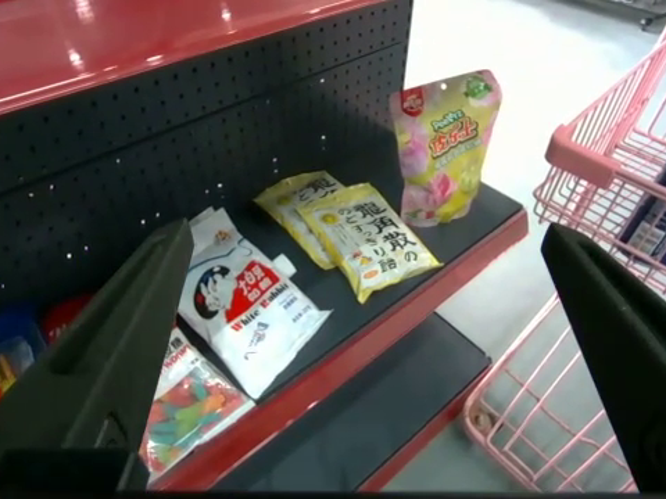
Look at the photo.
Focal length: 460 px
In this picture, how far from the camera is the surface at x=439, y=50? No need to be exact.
2327 mm.
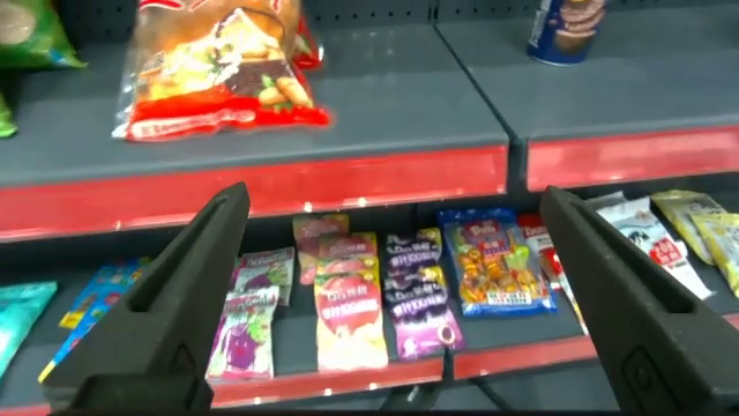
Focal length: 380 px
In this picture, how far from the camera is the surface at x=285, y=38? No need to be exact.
337 mm.
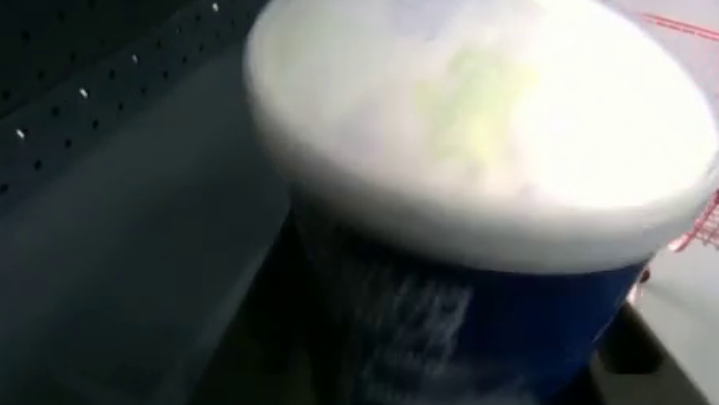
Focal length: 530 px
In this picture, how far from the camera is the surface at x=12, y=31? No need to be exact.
309 mm.
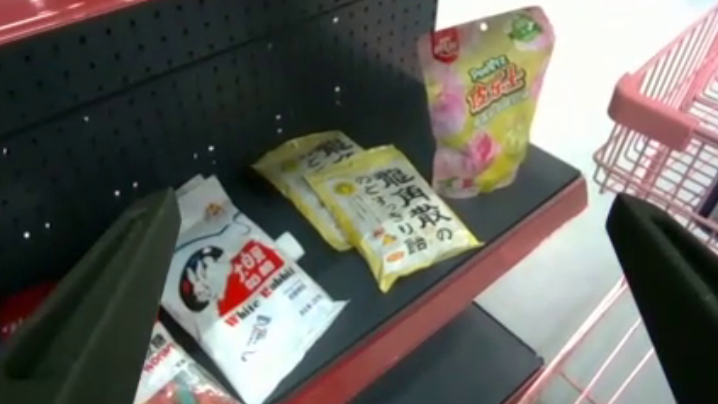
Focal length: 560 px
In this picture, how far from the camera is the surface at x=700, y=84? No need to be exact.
691 mm.
